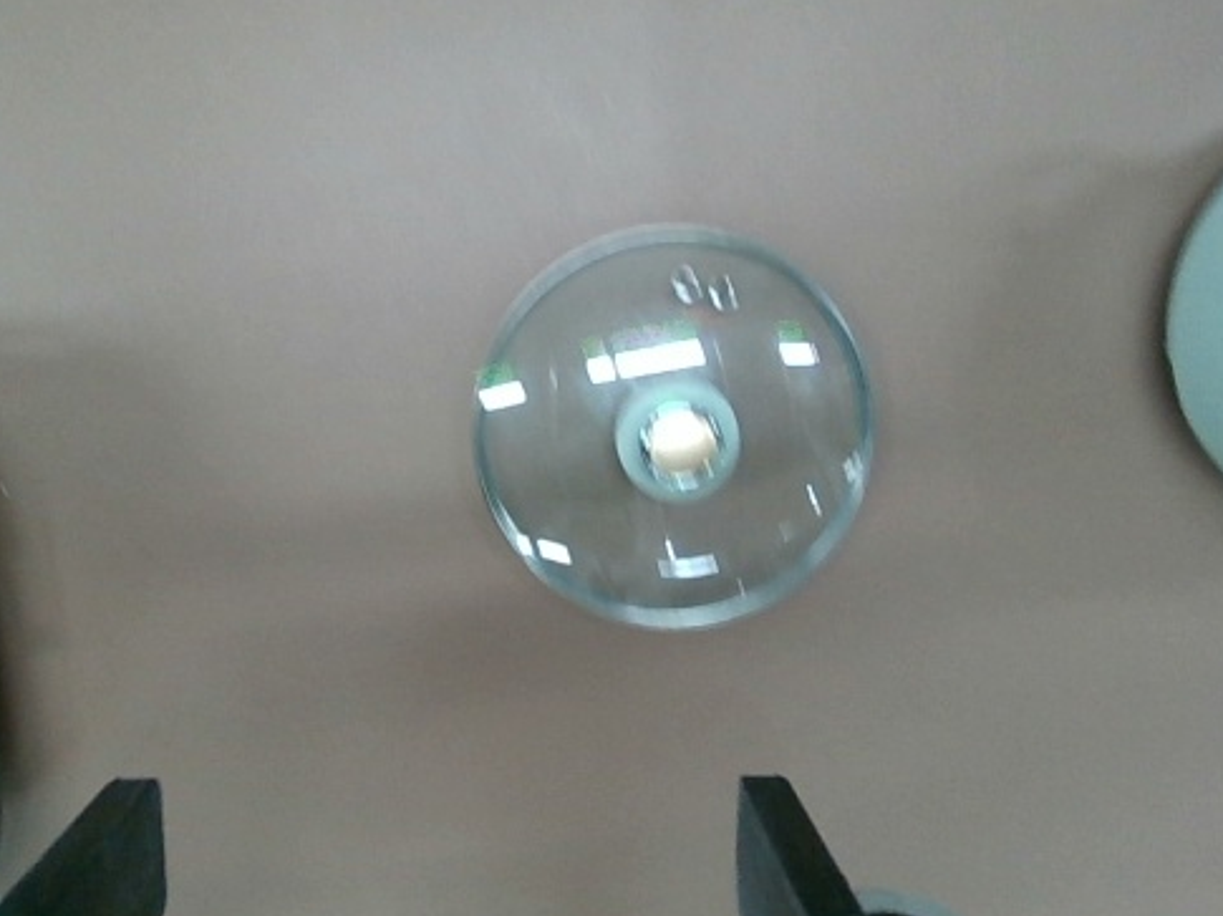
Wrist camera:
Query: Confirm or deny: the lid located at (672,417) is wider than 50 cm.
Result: nope
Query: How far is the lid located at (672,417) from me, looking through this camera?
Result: Close to 22.1 in.
